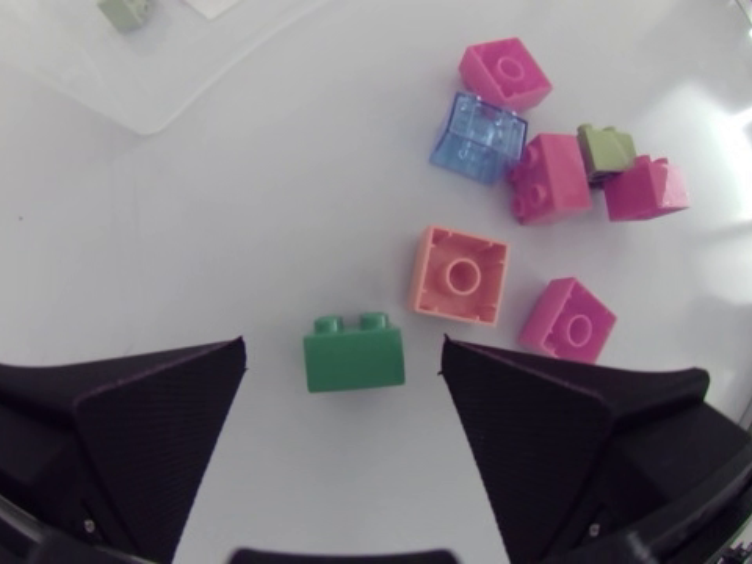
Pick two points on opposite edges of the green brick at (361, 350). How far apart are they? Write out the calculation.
True size: about 2.9 cm
Endpoints: (305, 356), (402, 347)
Size in the image = sqrt((402 - 305)^2 + (356 - 347)^2) = 97 px
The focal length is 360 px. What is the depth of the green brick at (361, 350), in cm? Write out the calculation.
Distance = focal length * true size / size in the image = 360 * 2.9 / 97 = 10.8 cm
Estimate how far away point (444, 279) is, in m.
0.121
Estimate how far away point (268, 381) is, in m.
0.139
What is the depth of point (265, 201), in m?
0.147
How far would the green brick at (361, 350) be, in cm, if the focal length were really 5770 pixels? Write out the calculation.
Distance = focal length * true size / size in the image = 5770 * 2.9 / 97 = 172.5 cm
